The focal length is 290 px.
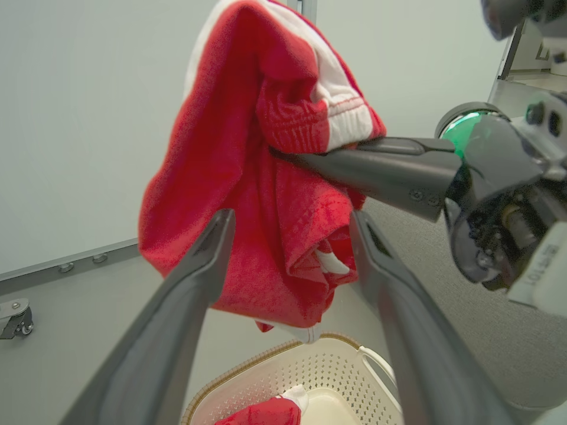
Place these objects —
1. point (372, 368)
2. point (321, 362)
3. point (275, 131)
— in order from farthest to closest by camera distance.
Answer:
point (321, 362), point (372, 368), point (275, 131)

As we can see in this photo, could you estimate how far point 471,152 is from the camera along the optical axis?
0.378ft

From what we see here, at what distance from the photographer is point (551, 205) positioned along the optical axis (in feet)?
0.272

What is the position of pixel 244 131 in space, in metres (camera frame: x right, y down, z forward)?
(-0.016, -0.034, 0.121)

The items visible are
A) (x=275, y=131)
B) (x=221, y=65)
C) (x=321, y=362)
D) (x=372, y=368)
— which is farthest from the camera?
(x=321, y=362)

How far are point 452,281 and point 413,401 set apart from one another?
475mm

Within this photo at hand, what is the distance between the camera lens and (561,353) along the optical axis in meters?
0.367

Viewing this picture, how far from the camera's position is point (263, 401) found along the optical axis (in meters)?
0.504

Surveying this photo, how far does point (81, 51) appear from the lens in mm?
551

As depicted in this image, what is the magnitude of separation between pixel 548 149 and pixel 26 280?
42.14 inches

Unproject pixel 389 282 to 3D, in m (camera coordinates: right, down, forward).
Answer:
(0.029, 0.019, 0.080)

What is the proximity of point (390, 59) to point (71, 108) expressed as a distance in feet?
2.949

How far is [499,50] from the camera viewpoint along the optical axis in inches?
44.80

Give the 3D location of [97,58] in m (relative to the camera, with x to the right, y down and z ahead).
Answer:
(-0.381, -0.317, 0.570)

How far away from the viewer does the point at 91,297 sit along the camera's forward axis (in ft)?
2.425

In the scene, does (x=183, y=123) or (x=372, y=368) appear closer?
(x=183, y=123)

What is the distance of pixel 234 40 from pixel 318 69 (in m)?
0.034

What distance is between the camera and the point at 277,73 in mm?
103

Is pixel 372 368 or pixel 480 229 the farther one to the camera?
pixel 372 368

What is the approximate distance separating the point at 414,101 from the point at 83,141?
3.473 ft

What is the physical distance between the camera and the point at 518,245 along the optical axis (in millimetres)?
94

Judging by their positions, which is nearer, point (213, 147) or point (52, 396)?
point (213, 147)

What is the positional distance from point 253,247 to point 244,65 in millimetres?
78
